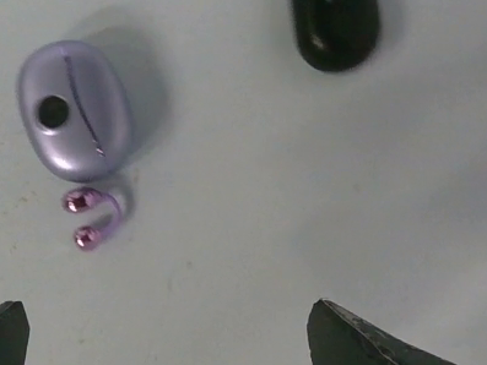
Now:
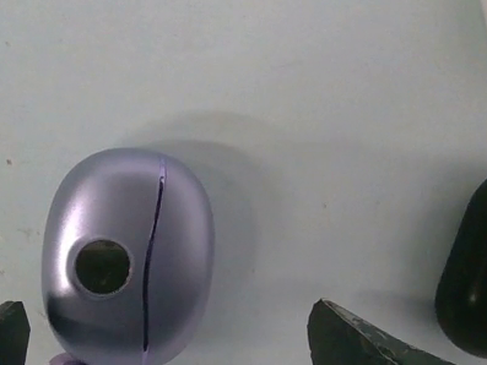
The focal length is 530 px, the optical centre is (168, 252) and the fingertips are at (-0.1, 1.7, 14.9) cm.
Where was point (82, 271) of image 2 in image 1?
[44, 118]
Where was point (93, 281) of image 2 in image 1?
[52, 120]
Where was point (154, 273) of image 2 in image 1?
[85, 104]
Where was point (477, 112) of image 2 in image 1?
out of view
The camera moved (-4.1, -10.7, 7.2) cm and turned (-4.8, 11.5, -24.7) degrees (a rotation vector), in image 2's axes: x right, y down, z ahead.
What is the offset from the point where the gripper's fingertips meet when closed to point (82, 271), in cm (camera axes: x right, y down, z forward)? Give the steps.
In image 1: (44, 118)
Lens distortion: small
With the camera's turn undone = (44, 118) rotated by (4.8, -11.5, 24.7) degrees = (8, -6)
Disparity in y = -6 − 271 = -277 px
Pixels from centre = -6 − 252 = -258 px
Depth = (focal length × move down − pixels from centre × move ahead) / disparity = (530 × (-10.7) − (-258) × 7.2) / (-277) = (-5671 − (-1857.6)) / (-277) = -3813.4 / (-277) = 13.8 cm
Right of the camera = (x − centre x) × depth / focal length = (82 − 168) × 13.8 / 530 = -2.2 cm
Down from the camera = (y − centre y) × depth / focal length = (271 − 252) × 13.8 / 530 = 0.5 cm
From the fingertips = (right, down, depth) − fingertips = (-2.2, 0.5, 13.8) − (-0.1, 1.7, 14.9) = (-2.1, -1.2, -1.1) cm
Between the fingers? maybe
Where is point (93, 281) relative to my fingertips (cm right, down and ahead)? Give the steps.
In image 1: (52, 120)
Lens distortion: small
With the camera's turn undone = (52, 120) rotated by (4.8, -11.5, 24.7) degrees = (16, 0)
Disparity in y = 0 − 281 = -281 px
Pixels from centre = 0 − 252 = -252 px
Depth = (focal length × move down − pixels from centre × move ahead) / disparity = (530 × (-10.7) − (-252) × 7.2) / (-281) = (-5671 − (-1814.4)) / (-281) = -3856.6 / (-281) = 13.7 cm
Right of the camera = (x − centre x) × depth / focal length = (93 − 168) × 13.7 / 530 = -1.9 cm
Down from the camera = (y − centre y) × depth / focal length = (281 − 252) × 13.7 / 530 = 0.7 cm
From the fingertips = (right, down, depth) − fingertips = (-1.9, 0.7, 13.7) − (-0.1, 1.7, 14.9) = (-1.8, -1.0, -1.2) cm
Between the fingers? maybe
